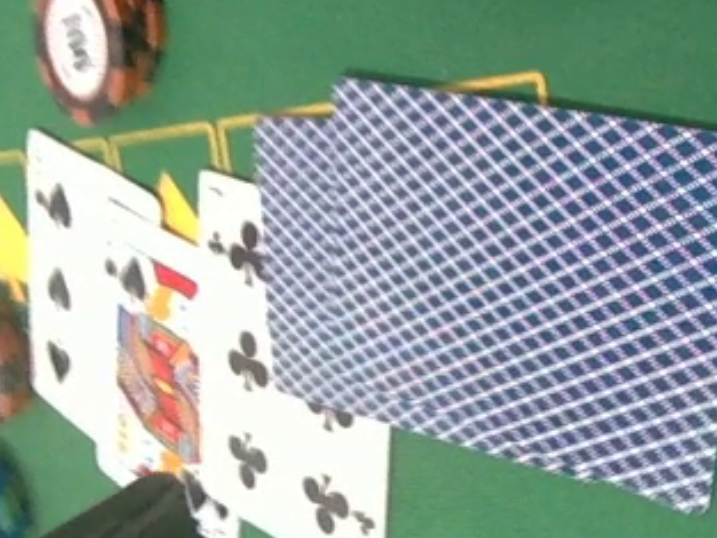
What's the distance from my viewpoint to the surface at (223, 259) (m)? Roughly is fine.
The depth is 0.21 meters.
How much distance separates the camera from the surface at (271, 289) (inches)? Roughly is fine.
Depth: 8 inches.
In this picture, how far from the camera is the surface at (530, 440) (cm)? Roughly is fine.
Close to 16 centimeters.
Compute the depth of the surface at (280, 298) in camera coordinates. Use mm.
The depth is 202 millimeters.
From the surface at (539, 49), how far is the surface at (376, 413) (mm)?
Just about 84 millimeters.
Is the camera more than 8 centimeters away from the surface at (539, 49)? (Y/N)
Y
